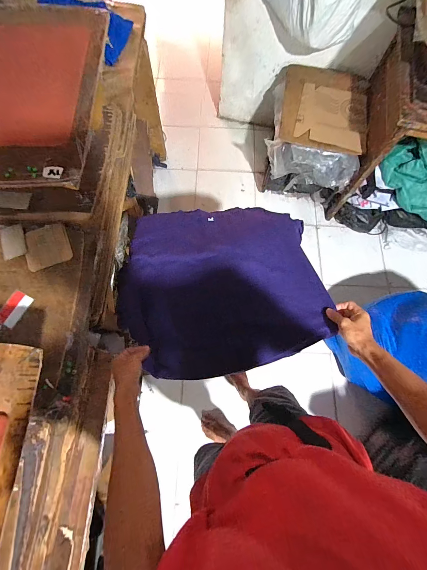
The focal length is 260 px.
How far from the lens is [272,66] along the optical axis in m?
1.620

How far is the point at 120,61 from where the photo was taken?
93.8 centimetres

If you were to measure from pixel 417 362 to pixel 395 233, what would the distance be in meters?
1.007

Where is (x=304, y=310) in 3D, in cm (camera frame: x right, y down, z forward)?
(22.1, 6.1, 63.0)

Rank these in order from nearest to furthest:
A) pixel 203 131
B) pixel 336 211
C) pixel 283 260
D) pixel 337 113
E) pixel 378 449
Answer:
pixel 283 260, pixel 378 449, pixel 337 113, pixel 336 211, pixel 203 131

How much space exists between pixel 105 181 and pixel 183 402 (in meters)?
1.098

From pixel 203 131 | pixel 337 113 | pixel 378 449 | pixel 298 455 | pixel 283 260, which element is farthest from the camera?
pixel 203 131

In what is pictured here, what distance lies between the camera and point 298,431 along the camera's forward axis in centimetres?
56.5

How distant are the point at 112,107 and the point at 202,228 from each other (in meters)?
0.520

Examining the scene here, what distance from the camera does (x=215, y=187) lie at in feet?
5.963

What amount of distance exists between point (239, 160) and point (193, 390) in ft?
5.206

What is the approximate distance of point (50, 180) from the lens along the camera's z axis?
20.56 inches

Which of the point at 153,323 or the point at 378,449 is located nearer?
the point at 153,323

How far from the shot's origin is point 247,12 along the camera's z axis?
140.6cm

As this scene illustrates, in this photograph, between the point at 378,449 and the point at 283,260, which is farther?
the point at 378,449

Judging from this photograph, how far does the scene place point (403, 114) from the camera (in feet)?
3.352

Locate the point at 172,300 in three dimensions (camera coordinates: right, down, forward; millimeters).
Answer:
(-110, 41, 688)

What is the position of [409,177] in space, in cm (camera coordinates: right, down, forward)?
(105.6, -58.0, 139.6)

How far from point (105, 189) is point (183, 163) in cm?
128.1

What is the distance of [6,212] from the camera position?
2.270ft

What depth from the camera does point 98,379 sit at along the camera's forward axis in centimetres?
63.4

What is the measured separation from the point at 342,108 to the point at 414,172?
532mm
